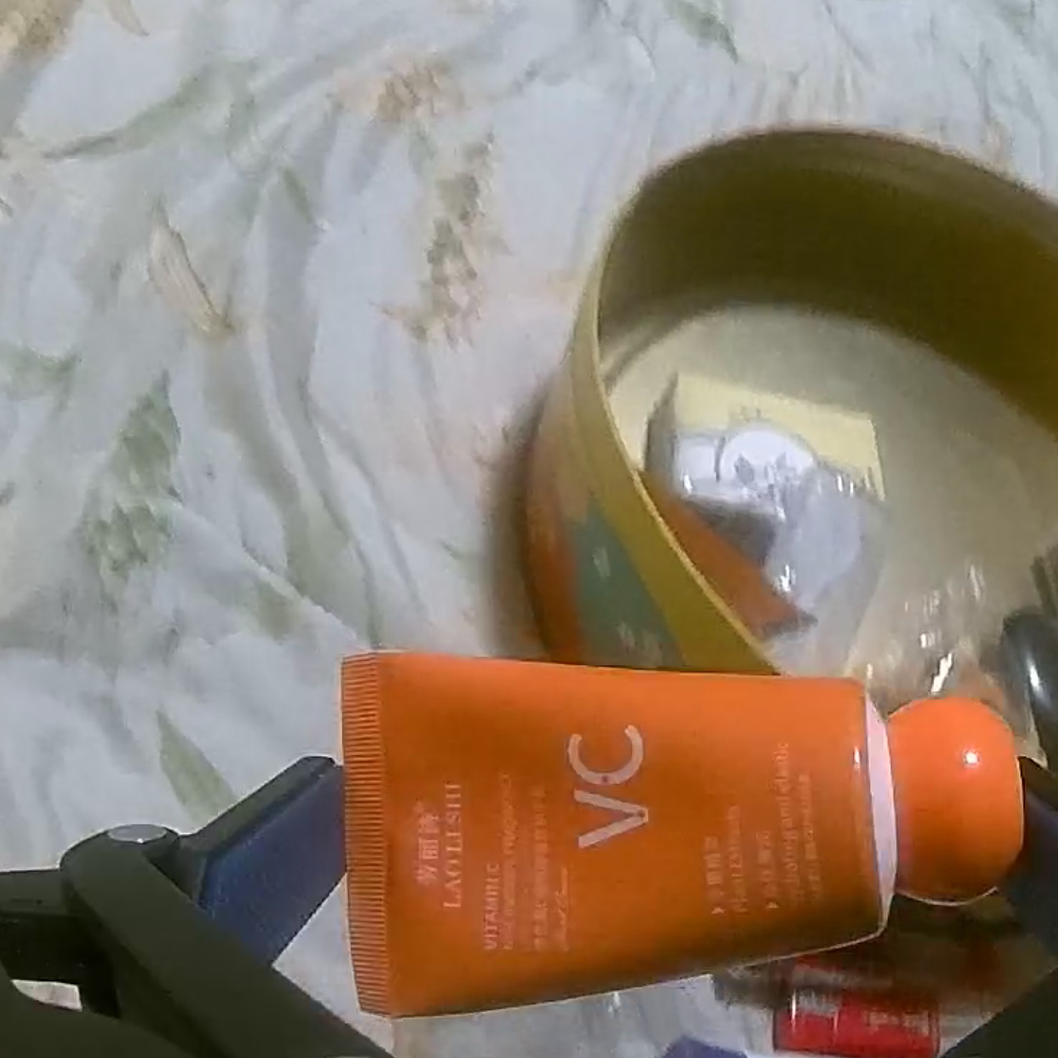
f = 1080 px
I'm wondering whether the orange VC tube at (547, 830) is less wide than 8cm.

Yes

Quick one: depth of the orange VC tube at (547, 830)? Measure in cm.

13.2cm

